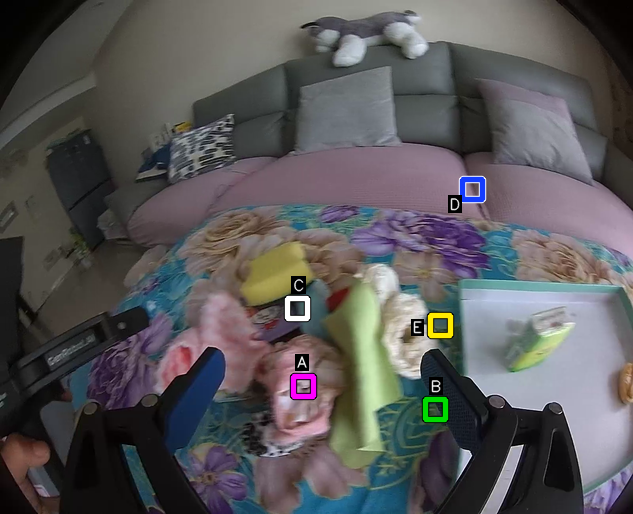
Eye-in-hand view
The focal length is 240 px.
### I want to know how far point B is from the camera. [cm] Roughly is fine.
17 cm

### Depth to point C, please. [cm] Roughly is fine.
25 cm

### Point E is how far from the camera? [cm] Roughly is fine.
23 cm

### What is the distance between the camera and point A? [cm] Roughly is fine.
16 cm

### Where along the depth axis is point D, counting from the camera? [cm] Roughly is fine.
49 cm

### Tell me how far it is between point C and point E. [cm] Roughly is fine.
15 cm

